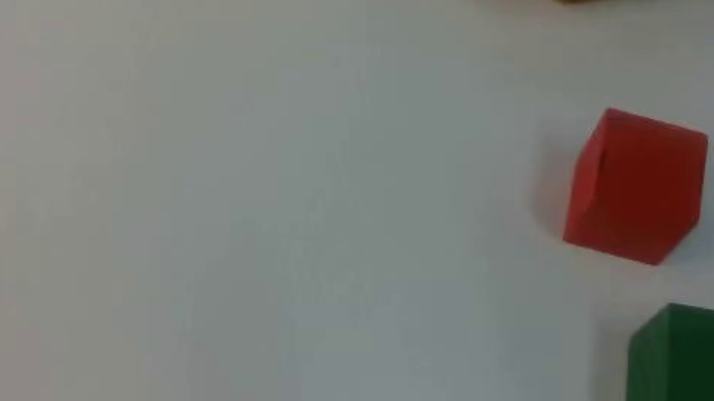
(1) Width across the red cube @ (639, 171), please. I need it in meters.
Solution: around 0.062 meters
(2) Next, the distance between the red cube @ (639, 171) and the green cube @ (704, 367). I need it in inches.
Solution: around 3.7 inches
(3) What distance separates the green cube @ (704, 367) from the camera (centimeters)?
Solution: around 38.3 centimeters
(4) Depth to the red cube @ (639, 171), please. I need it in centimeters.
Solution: around 41.2 centimeters
